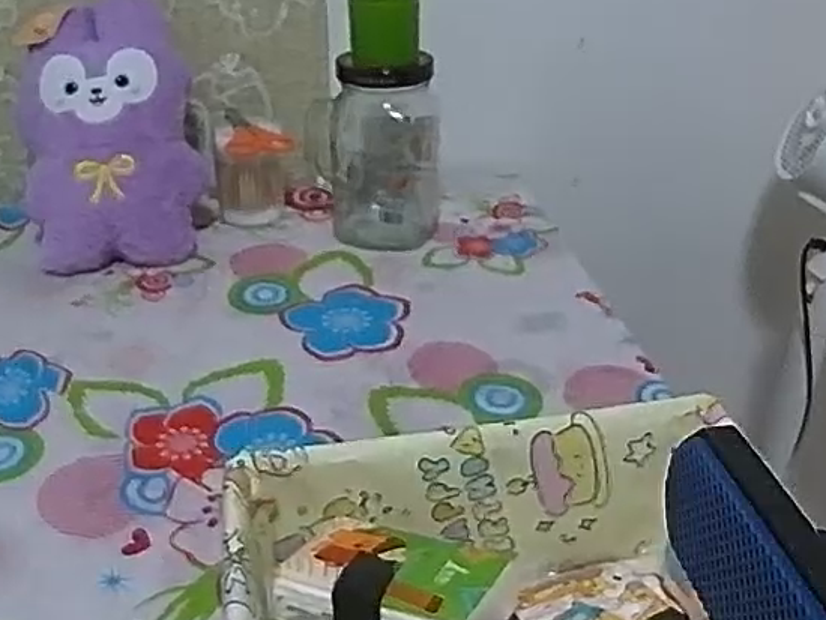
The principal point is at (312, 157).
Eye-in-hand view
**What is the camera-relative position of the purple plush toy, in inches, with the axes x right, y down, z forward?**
-6.1, -2.7, 27.0

